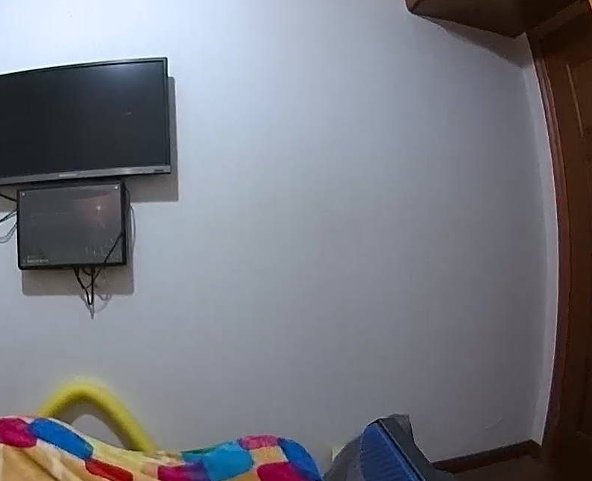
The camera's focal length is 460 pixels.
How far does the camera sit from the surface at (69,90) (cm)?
approximately 145.7 cm
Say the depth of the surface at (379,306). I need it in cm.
approximately 178.8 cm
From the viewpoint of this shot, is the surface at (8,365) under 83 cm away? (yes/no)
no
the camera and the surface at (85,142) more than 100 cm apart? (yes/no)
yes
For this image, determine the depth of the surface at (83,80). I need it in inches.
approximately 57.9 in
